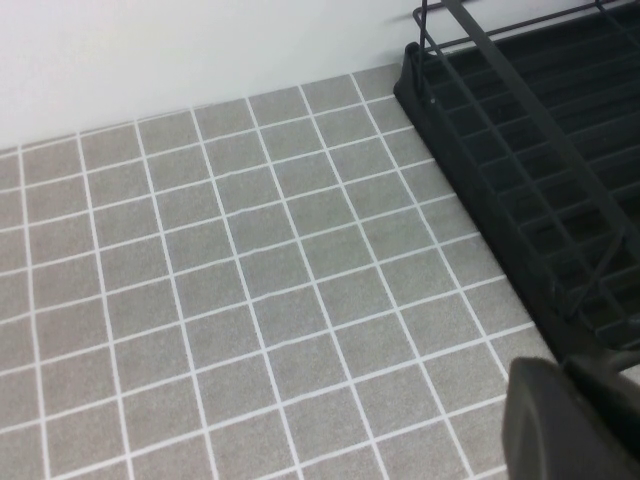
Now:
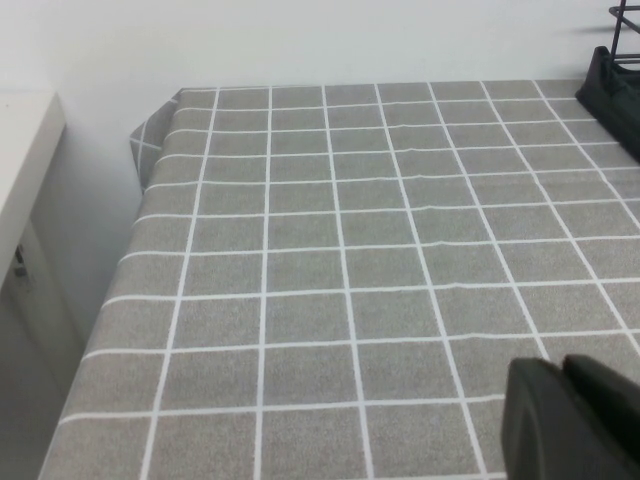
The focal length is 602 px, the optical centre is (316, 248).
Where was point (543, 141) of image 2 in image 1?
[366, 171]
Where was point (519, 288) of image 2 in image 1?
[355, 385]
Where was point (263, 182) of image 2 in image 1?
[99, 294]
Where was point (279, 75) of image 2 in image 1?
[85, 122]
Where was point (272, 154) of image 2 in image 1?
[101, 247]
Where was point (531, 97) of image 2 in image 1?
[351, 103]
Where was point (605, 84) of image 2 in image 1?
[417, 91]
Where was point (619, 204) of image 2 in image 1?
[436, 251]
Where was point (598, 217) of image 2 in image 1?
[418, 274]
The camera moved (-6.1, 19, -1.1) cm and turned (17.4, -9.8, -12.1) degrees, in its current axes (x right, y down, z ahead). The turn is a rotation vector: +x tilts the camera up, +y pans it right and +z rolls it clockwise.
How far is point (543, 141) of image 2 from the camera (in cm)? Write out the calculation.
In image 1: (366, 171)
Lens distortion: small
Without the rotation = (366, 171) rotated by (-17.4, 9.8, 12.1) degrees = (469, 379)
Parallax in y = 379 - 141 = 238 px
Pixels from centre = 379 - 248 = 131 px
Depth = (focal length · move down - pixels from centre · move ahead) / parallax = (602 · 19 - 131 · (-1.1)) / 238 = (11438 - (-144.1)) / 238 = 11582.1 / 238 = 48.7 cm
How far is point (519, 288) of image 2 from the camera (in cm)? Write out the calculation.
In image 1: (355, 385)
Lens distortion: small
Without the rotation = (355, 385) rotated by (-17.4, 9.8, 12.1) degrees = (417, 622)
Parallax in y = 622 - 288 = 334 px
Pixels from centre = 622 - 248 = 374 px
Depth = (focal length · move down - pixels from centre · move ahead) / parallax = (602 · 19 - 374 · (-1.1)) / 334 = (11438 - (-411.4)) / 334 = 11849.4 / 334 = 35.5 cm
